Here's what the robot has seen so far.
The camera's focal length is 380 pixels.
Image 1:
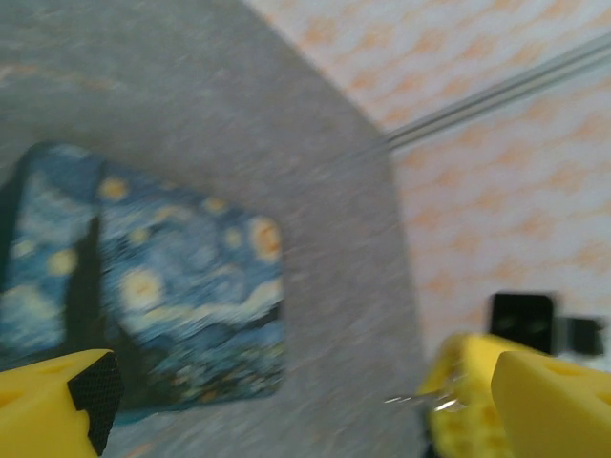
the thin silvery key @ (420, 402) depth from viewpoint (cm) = 17.5
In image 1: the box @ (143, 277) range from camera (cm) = 19.8
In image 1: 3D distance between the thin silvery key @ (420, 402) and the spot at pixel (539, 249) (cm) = 59.5
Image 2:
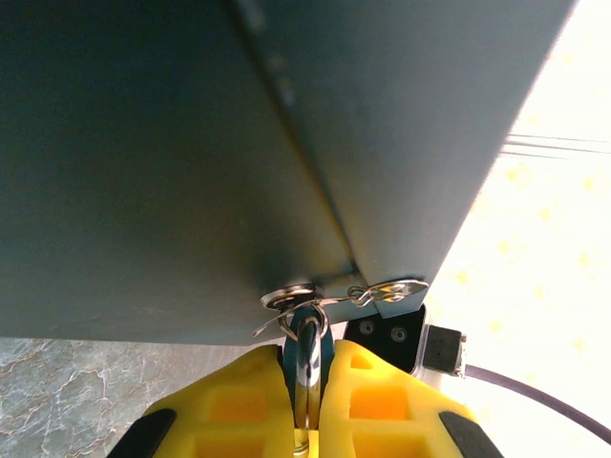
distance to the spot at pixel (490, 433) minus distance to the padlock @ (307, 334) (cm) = 51.6
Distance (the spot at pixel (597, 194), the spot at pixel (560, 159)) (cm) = 8.5
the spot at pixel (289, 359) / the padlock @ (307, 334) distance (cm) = 1.2
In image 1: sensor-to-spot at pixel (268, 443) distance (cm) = 33.1
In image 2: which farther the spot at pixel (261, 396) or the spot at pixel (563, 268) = spot at pixel (563, 268)
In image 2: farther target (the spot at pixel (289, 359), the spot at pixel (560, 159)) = spot at pixel (560, 159)
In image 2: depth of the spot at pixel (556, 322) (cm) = 61.5
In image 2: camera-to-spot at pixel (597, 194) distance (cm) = 65.8
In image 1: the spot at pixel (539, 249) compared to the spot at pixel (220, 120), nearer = spot at pixel (220, 120)
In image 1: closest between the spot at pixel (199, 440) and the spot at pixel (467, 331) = spot at pixel (199, 440)
